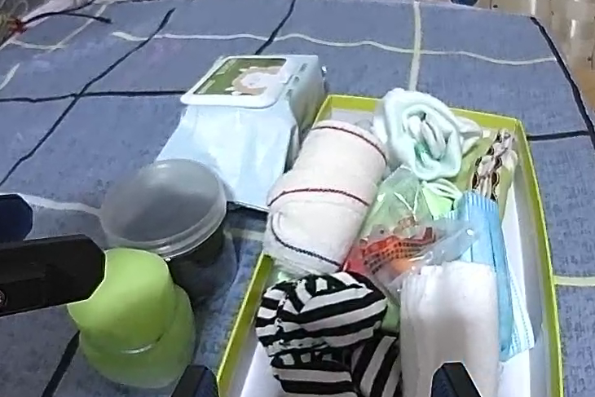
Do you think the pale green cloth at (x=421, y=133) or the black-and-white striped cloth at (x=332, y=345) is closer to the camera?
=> black-and-white striped cloth
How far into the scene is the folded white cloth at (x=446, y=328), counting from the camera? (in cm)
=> 21
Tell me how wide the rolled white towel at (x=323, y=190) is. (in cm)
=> 5
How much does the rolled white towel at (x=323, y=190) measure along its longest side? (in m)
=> 0.08
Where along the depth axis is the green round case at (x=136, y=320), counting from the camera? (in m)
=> 0.21
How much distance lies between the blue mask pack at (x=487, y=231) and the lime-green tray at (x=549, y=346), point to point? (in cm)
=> 7
